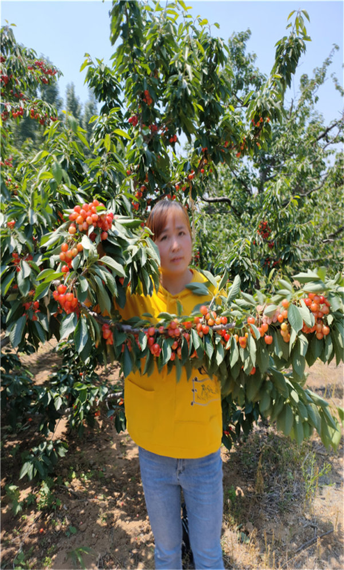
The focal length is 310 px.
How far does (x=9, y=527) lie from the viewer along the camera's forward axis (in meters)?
2.36

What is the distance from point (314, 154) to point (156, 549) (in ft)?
22.1

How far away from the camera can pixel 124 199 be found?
1.39m

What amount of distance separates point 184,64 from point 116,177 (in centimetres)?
91

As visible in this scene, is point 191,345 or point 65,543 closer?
point 191,345

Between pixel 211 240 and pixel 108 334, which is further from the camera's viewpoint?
pixel 211 240

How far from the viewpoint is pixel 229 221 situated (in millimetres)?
5371

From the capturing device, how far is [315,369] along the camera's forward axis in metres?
4.98

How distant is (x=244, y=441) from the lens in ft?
8.16

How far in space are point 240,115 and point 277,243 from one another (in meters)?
1.32

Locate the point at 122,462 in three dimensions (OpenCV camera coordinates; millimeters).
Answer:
(-477, 1721, 3062)

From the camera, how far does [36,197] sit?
1119 millimetres

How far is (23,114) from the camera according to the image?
10.9ft

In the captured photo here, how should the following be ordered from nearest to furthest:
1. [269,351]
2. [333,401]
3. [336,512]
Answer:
[269,351], [336,512], [333,401]

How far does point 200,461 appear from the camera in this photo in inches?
51.7

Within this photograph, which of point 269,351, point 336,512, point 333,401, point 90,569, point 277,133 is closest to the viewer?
point 269,351

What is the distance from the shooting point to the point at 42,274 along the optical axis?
38.1 inches

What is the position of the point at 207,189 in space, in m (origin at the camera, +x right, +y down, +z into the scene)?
(0.67, -1.77, 5.86)

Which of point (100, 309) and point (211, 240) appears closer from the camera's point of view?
point (100, 309)

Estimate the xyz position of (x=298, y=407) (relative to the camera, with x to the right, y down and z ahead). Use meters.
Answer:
(0.52, 0.50, 1.29)

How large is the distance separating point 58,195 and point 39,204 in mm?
135

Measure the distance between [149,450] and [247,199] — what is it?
198 inches

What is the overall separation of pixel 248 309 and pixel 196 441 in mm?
594
